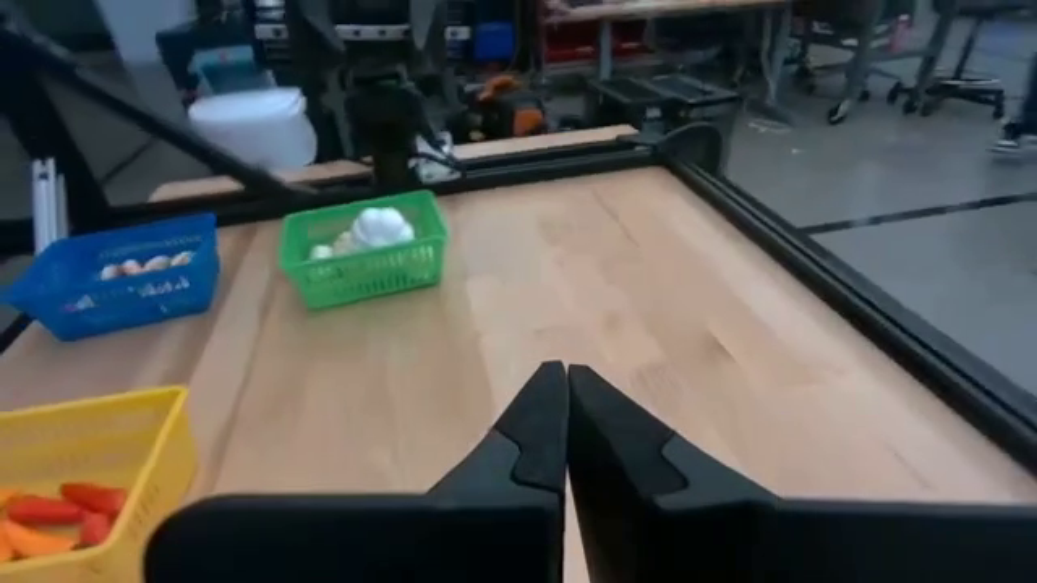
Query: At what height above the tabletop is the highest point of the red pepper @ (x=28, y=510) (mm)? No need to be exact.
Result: Its top is 17 mm up.
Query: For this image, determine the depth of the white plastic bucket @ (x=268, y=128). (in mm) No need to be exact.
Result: The depth is 2199 mm.
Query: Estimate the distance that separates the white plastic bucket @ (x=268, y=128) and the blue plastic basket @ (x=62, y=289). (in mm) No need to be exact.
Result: My estimate is 2001 mm.
